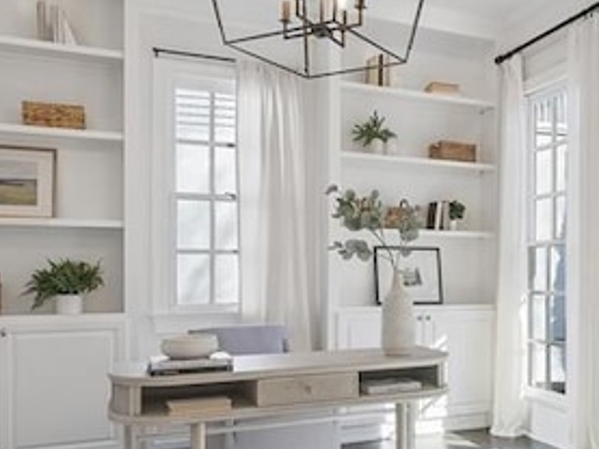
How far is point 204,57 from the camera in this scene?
4.65m

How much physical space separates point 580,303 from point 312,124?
2.17 metres

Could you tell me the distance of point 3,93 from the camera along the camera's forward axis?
4.36m

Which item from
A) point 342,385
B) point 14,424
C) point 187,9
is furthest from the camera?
point 187,9

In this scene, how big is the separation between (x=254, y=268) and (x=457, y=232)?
4.74 ft

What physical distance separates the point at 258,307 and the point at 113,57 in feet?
5.63

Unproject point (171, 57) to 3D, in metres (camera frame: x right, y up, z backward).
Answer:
(-0.76, 1.04, -4.61)

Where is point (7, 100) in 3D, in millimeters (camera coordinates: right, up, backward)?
(-1616, 697, -4369)

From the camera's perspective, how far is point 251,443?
3.11m

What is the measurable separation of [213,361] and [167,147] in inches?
88.2

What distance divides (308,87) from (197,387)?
8.73 ft

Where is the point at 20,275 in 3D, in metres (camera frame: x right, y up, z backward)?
(-1.56, -0.31, -4.33)

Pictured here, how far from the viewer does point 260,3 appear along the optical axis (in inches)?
186

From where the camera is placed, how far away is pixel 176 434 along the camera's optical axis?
4.21 m

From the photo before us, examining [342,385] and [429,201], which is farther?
[429,201]

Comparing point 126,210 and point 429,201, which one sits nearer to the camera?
point 126,210

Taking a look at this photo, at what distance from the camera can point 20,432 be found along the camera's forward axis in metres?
3.95

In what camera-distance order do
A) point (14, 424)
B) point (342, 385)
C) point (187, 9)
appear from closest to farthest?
point (342, 385), point (14, 424), point (187, 9)

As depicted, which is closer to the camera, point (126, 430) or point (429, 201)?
point (126, 430)

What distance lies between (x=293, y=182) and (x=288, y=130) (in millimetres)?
348

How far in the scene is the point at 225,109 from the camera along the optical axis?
4722mm

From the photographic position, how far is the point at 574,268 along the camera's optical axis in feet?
12.7

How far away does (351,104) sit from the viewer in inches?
195
